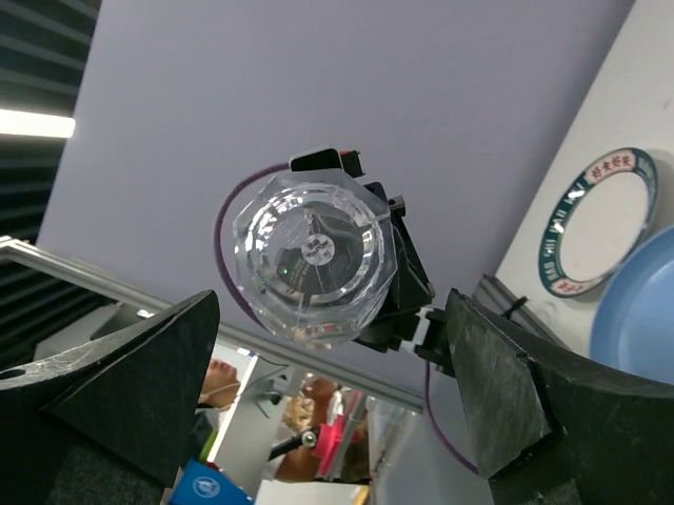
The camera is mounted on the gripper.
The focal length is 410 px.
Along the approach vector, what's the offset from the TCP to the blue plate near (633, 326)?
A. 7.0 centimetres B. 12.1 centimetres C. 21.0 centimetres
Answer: B.
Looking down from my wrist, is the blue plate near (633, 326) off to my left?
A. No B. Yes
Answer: A.
